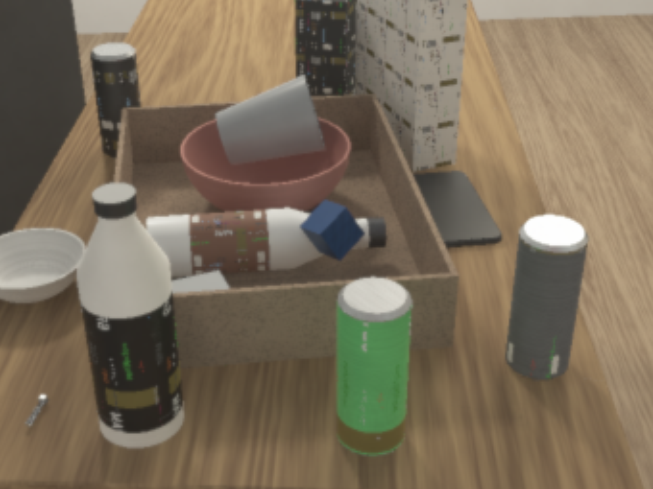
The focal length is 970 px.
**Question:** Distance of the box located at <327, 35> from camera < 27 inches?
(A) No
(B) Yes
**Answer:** A

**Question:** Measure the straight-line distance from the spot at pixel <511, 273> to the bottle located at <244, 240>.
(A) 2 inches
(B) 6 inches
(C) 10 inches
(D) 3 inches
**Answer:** C

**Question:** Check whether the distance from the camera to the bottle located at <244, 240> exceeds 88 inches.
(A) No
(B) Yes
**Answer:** A

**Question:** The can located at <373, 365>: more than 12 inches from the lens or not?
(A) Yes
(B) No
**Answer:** A

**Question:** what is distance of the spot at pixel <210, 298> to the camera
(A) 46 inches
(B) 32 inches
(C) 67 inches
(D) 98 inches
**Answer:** B

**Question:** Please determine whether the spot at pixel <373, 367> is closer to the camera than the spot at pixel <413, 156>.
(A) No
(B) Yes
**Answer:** B

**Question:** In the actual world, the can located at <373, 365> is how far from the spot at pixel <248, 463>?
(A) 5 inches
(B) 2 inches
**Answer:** A

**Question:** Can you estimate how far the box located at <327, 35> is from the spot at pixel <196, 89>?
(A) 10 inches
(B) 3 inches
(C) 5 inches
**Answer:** A

